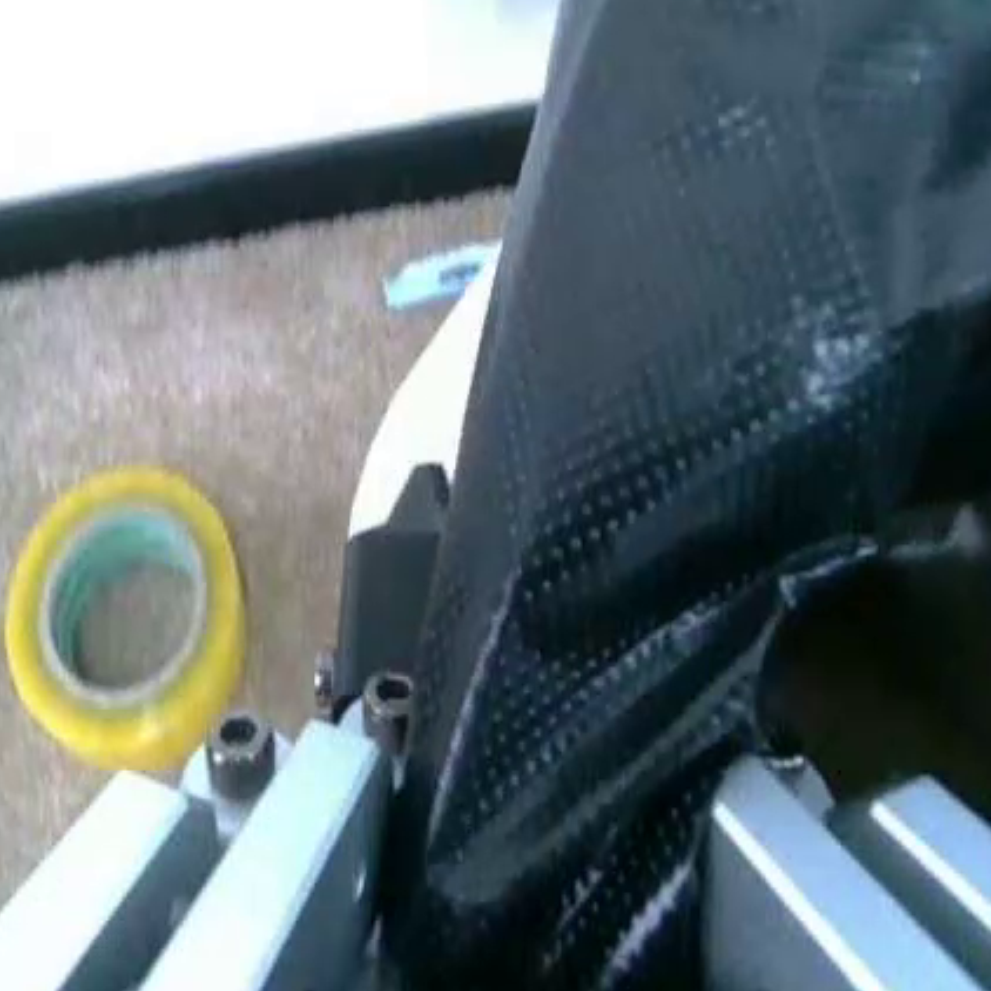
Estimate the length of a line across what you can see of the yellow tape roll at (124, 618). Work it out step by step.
True size ≈ 12.2 cm
Edge pixels: (5, 618), (243, 618)
Size in pixels = 243 - 5 = 238 px
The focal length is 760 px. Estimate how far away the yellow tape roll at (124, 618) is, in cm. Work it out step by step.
Depth = focal length * true size / size in pixels = 760 * 12.2 / 238 = 39.0 cm
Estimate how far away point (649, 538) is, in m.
0.076
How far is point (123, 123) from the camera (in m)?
0.461
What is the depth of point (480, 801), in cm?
8.1
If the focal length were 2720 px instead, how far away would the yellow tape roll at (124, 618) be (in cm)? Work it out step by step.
Depth = focal length * true size / size in pixels = 2720 * 12.2 / 238 = 139.4 cm
